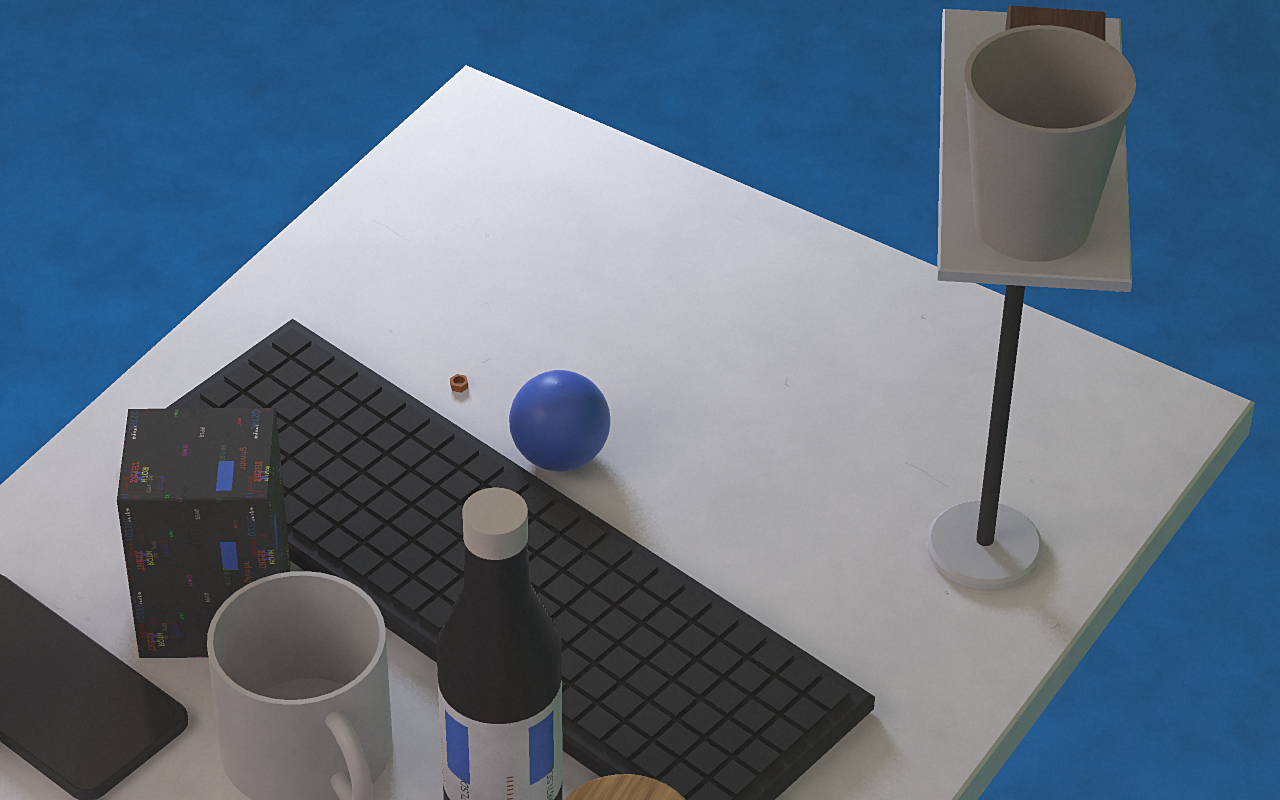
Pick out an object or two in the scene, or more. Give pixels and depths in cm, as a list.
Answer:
- keyboard (605, 592): 179.0 cm
- mug (300, 660): 175.1 cm

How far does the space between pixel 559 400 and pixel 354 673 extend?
201 millimetres

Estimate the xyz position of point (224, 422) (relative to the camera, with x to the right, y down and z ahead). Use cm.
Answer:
(-21.5, 1.2, 173.0)

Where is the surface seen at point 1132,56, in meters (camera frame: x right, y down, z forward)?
(0.481, -0.336, 3.263)

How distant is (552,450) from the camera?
1844 mm

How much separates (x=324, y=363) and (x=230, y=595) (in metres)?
0.215

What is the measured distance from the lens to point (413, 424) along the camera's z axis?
1880 mm

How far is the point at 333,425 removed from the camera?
1.882m

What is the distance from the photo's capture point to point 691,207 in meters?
2.041

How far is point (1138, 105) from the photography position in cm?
320.9

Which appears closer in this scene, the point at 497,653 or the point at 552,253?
the point at 497,653

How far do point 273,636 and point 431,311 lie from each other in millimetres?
304

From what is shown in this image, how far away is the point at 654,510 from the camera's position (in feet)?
6.094

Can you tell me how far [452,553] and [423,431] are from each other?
9.6cm

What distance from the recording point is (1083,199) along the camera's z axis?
1541 mm

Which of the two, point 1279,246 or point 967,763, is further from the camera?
point 1279,246

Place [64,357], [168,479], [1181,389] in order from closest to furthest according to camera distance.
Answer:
[168,479]
[1181,389]
[64,357]

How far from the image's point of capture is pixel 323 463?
1857 millimetres
